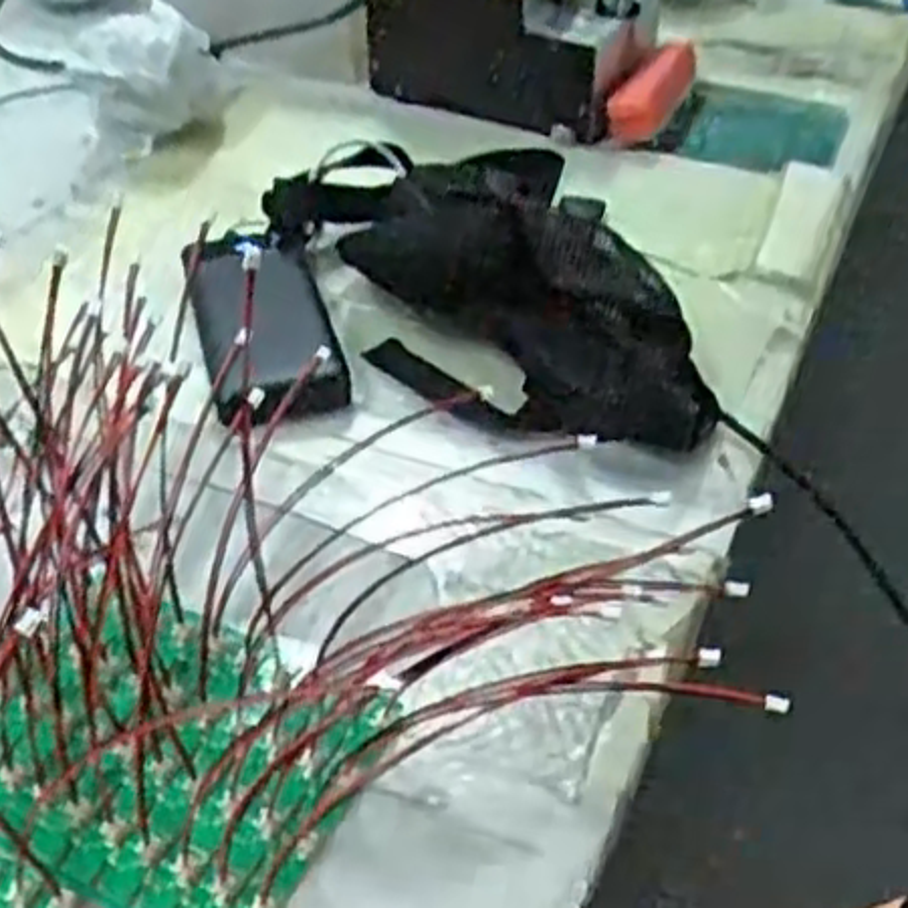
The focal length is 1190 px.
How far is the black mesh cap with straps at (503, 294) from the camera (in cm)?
70.6
